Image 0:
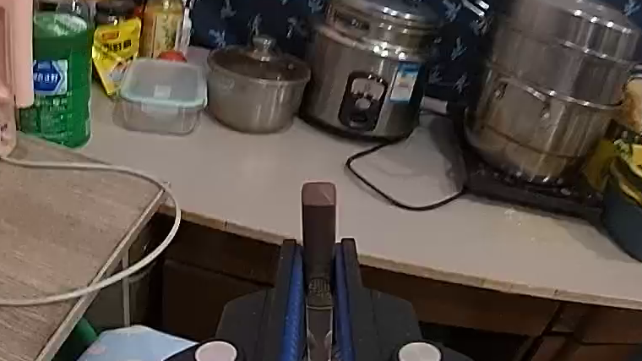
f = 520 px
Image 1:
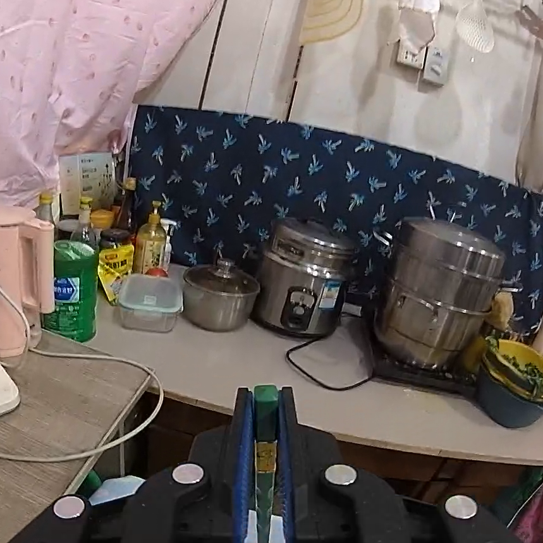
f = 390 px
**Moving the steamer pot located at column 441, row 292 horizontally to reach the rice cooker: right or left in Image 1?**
left

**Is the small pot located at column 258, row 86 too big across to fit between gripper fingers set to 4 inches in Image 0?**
Yes.

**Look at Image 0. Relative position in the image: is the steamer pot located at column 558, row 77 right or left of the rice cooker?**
right

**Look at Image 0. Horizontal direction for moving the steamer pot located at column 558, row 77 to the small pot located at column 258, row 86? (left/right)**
left

